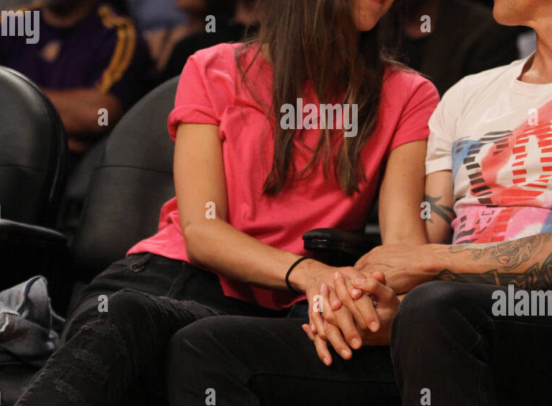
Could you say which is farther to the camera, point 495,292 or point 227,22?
point 227,22

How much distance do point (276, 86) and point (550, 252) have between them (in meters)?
0.91

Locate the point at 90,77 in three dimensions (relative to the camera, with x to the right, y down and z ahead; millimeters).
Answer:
(-615, -418, 7439)

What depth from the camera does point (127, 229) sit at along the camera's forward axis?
4.90m

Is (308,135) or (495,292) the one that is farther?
(308,135)

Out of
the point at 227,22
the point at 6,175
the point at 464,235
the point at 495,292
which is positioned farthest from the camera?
the point at 227,22

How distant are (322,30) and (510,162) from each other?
534mm

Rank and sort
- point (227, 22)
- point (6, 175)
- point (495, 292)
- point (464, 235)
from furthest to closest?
point (227, 22) → point (6, 175) → point (464, 235) → point (495, 292)

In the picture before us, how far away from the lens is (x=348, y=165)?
4416 mm

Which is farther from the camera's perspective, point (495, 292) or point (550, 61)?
point (550, 61)

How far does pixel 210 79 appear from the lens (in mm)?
4620

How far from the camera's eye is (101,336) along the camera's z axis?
3.65 metres

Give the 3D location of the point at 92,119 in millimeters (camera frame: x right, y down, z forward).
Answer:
(-577, -263, 7063)

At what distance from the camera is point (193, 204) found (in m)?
4.35

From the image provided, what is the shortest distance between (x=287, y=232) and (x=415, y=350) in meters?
1.08

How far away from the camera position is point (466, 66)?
6682 mm

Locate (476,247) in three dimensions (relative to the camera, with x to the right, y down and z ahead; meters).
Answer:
(0.35, 0.08, 3.94)

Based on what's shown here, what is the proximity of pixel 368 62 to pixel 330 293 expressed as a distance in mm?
1001

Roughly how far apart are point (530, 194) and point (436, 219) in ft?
1.29

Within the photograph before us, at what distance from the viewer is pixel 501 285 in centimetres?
380

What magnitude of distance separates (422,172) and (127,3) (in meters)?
5.25

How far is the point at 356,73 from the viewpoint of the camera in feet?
15.0

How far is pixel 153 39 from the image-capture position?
8.83m
